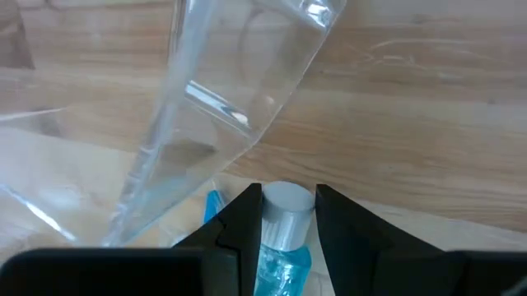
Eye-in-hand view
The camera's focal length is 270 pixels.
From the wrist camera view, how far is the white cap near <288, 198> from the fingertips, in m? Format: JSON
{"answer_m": 0.004}
